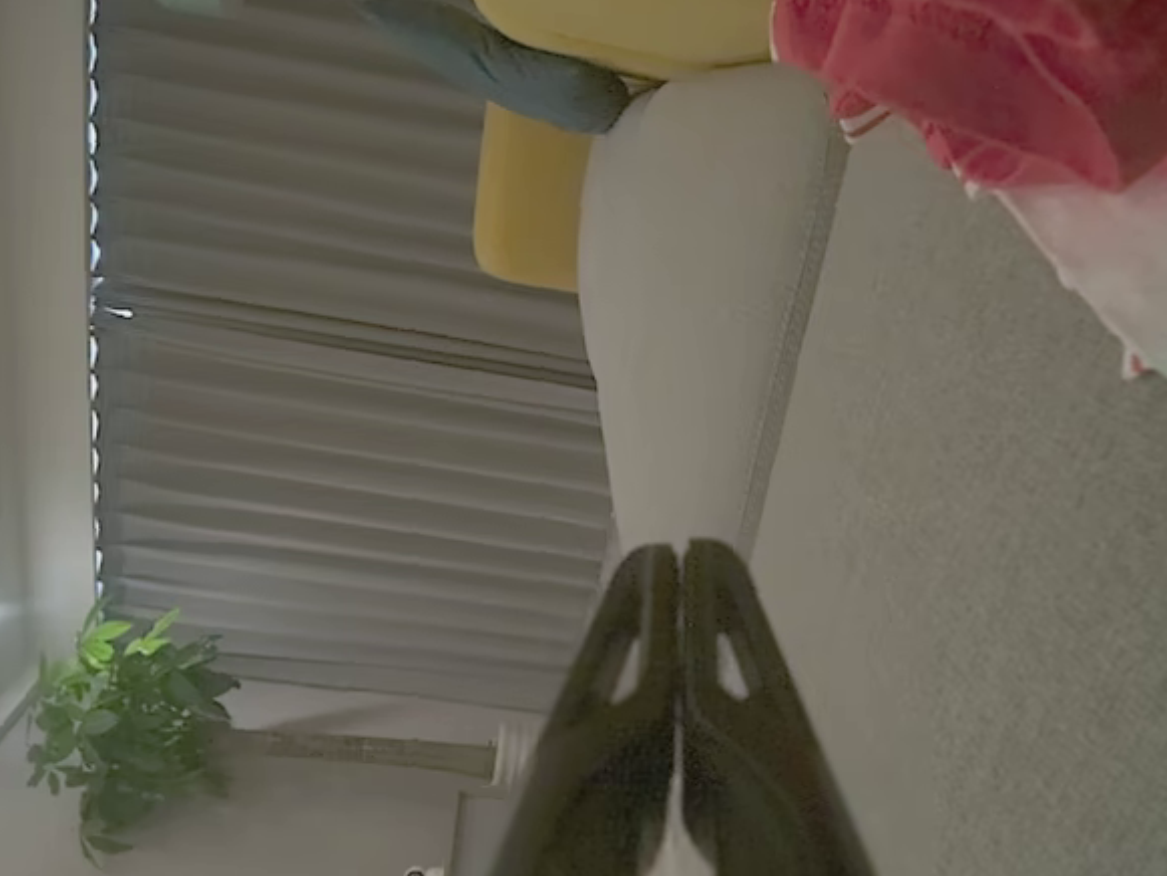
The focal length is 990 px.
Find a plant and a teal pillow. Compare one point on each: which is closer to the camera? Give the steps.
Plant: pixel (129, 710), depth ≈ 337.7 cm
Teal pillow: pixel (565, 91), depth ≈ 179.2 cm
Compare the depths: 179.2 < 337.7
Answer: teal pillow
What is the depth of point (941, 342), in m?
0.275
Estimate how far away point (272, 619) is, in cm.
423.8
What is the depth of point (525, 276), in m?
3.010
